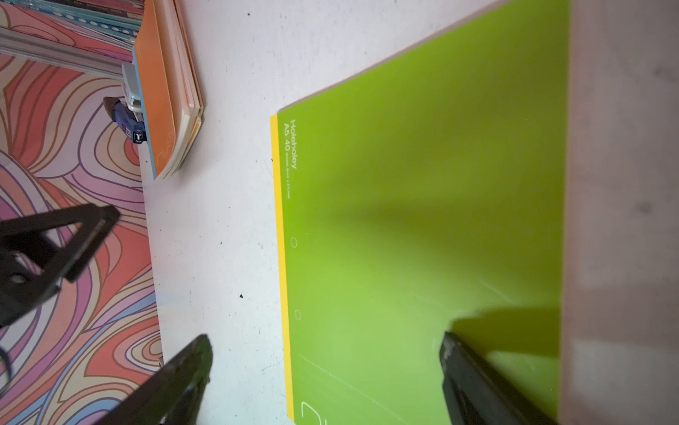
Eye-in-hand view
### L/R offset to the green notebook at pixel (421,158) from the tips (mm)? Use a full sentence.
Taken left-right from the claw, the green notebook at pixel (421,158) is located 39 millimeters to the right.

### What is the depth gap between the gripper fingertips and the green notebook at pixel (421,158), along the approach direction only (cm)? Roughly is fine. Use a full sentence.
The remaining forward travel before the fingers are even with the green notebook at pixel (421,158) is 4 centimeters.

